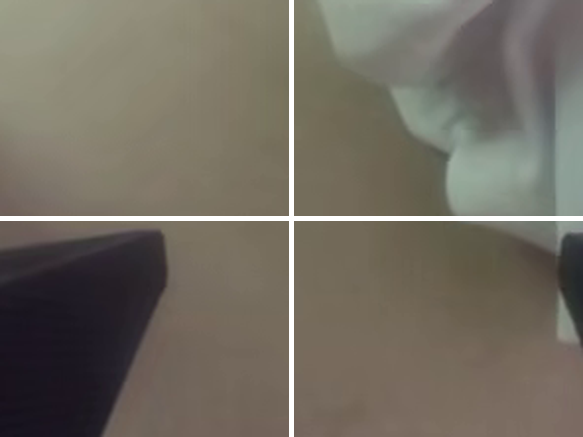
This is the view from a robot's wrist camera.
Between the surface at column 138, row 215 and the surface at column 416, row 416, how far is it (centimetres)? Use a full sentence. Measured in 3D, the distance from the surface at column 416, row 416 to the surface at column 138, row 215 is 11.1 cm.
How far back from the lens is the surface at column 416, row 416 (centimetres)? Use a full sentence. The estimated depth of the surface at column 416, row 416 from the camera is 20.5 cm.
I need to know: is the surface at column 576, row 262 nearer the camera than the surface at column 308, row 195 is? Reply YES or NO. YES
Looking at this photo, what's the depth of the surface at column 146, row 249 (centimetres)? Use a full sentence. From the lens, the surface at column 146, row 249 is about 10.8 cm away.
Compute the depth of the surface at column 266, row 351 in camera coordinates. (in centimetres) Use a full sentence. The surface at column 266, row 351 appears at a camera distance of 21.6 cm.
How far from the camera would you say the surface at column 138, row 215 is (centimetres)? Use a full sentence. In camera coordinates, the surface at column 138, row 215 has a depth of 22.6 cm.
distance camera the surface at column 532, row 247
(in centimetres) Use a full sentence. The camera sees the surface at column 532, row 247 at a depth of 19.5 cm.
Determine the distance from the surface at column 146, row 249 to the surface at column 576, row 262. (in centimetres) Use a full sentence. Measured in 3D, the distance from the surface at column 146, row 249 to the surface at column 576, row 262 is 7.0 cm.
